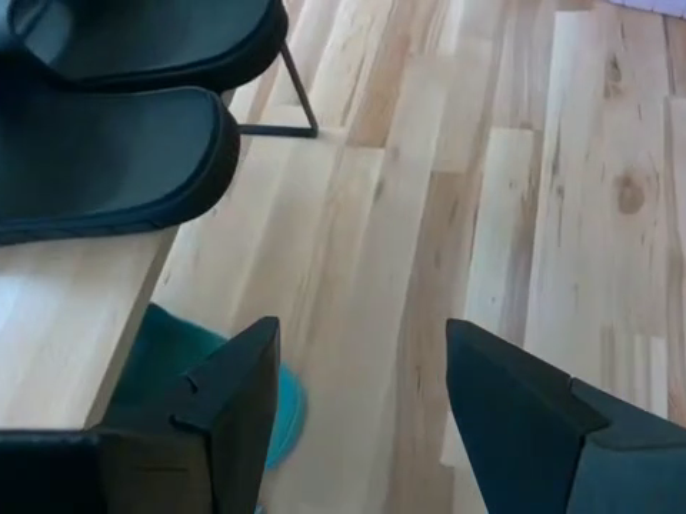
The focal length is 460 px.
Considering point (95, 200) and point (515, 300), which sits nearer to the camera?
point (95, 200)

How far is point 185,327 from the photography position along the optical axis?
38.8 cm

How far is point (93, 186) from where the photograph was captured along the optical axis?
24.1 cm

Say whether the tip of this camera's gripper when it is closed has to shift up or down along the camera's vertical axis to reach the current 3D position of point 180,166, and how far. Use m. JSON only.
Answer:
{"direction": "up", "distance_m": 0.066}

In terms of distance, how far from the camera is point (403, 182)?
0.420m

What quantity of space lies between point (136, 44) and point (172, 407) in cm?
29.3

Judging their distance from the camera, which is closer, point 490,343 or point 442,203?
point 490,343

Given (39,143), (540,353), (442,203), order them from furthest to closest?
1. (442,203)
2. (540,353)
3. (39,143)

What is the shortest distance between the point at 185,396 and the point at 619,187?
1.332ft

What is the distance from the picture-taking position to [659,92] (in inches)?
16.10

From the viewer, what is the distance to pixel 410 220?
1.321 ft

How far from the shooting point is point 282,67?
509 millimetres

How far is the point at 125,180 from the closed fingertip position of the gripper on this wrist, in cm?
18.5

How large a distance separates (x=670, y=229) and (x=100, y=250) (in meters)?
0.402

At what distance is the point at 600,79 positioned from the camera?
1.398 ft

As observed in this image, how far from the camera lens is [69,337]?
240mm

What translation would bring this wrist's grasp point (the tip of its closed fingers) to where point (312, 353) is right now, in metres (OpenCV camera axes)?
(-0.031, 0.057, 0.261)

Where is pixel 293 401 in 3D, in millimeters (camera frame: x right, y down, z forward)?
(-38, 111, 353)

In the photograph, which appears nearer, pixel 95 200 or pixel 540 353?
pixel 95 200

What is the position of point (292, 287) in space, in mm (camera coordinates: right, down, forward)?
(-44, 26, 397)

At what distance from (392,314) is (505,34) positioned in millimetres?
312

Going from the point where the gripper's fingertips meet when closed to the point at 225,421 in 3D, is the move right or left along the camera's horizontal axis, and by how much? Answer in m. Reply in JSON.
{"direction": "left", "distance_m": 0.023}

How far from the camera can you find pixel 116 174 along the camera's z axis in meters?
0.241

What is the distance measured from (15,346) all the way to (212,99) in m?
0.174

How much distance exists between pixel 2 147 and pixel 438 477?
0.351 metres

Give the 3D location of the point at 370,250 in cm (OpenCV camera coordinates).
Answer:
(2.4, -0.5, 39.8)

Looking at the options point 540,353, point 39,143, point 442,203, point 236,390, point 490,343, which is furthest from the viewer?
point 442,203
